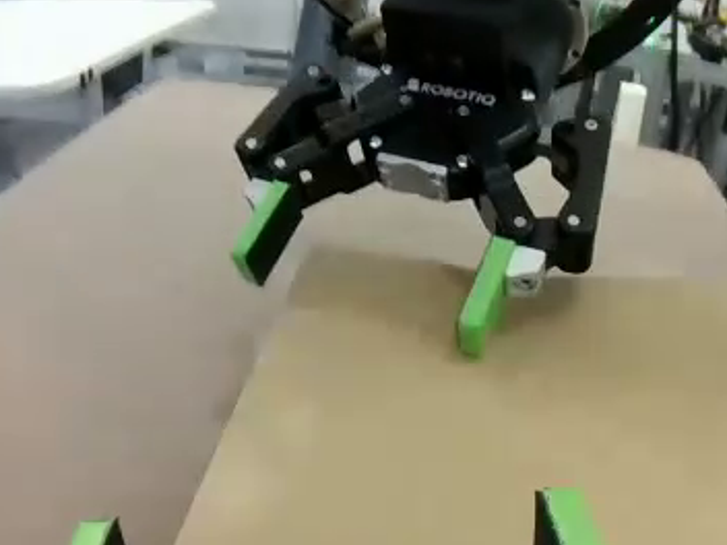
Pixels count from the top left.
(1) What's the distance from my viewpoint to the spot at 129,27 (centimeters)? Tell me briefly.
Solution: The range from the camera to the spot at 129,27 is 99.8 centimeters.
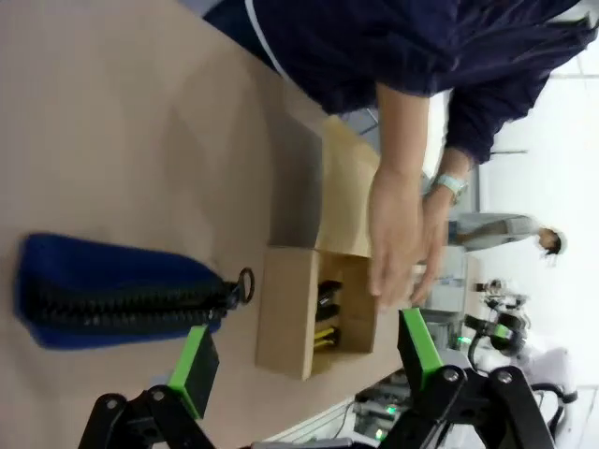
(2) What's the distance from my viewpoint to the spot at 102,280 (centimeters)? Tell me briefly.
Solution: The range from the camera to the spot at 102,280 is 27.4 centimeters.
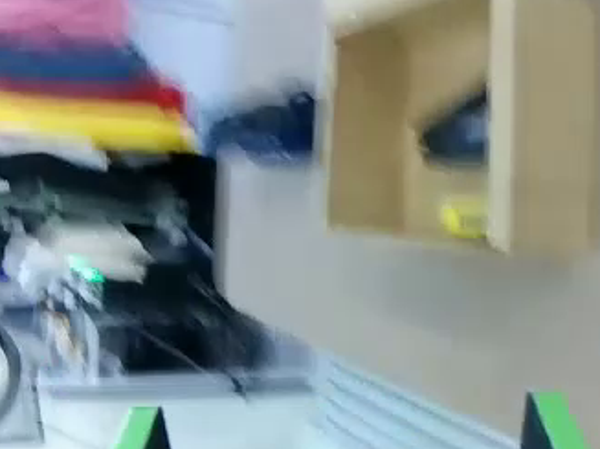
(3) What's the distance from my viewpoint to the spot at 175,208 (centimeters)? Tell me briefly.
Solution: The range from the camera to the spot at 175,208 is 203.8 centimeters.
